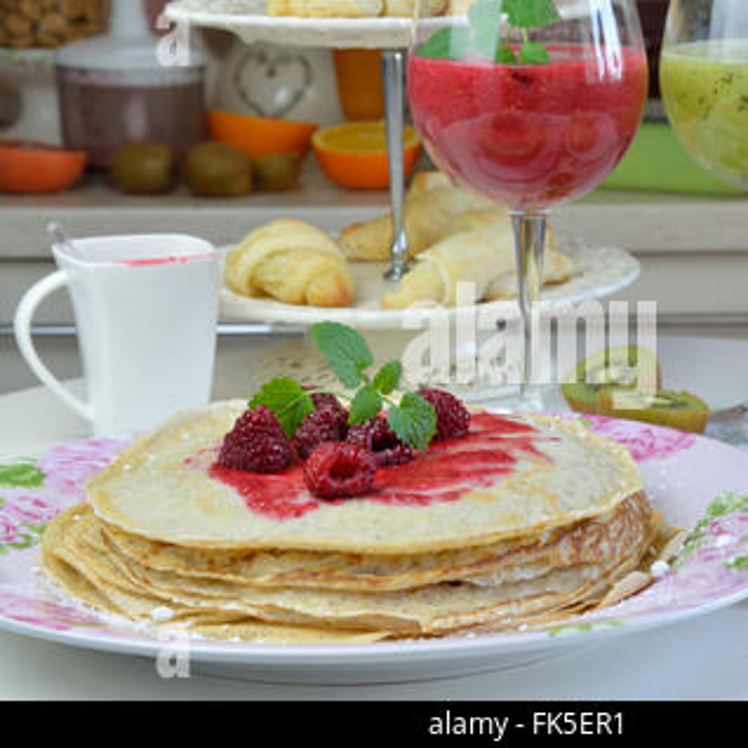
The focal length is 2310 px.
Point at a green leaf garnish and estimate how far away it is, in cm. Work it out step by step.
Location: (358, 386)
Edge pixels: (269, 382), (436, 412)
Size in pixels = √((436 − 269)² + (412 − 382)²) = 170 px
True size ≈ 6.1 cm
Distance = focal length × true size / size in pixels = 2310 × 6.1 / 170 = 82.9 cm
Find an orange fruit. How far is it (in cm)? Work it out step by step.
Location: (361, 154)
Edge pixels: (316, 154), (417, 156)
Size in pixels = √((417 − 316)² + (156 − 154)²) = 101 px
True size ≈ 8.4 cm
Distance = focal length × true size / size in pixels = 2310 × 8.4 / 101 = 192.1 cm
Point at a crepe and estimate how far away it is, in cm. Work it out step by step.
Location: (363, 549)
Edge pixels: (43, 549), (673, 530)
Size in pixels = √((673 − 43)² + (549 − 530)²) = 630 px
True size ≈ 20.9 cm
Distance = focal length × true size / size in pixels = 2310 × 20.9 / 630 = 76.6 cm
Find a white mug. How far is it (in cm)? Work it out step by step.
Location: (132, 325)
Edge pixels: (121, 433), (142, 236)
Size in pixels = √((142 − 121)² + (433 − 236)²) = 198 px
True size ≈ 8.6 cm
Distance = focal length × true size / size in pixels = 2310 × 8.6 / 198 = 100.3 cm
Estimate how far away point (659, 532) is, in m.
0.822
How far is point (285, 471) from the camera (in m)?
0.801
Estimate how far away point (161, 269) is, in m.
0.985
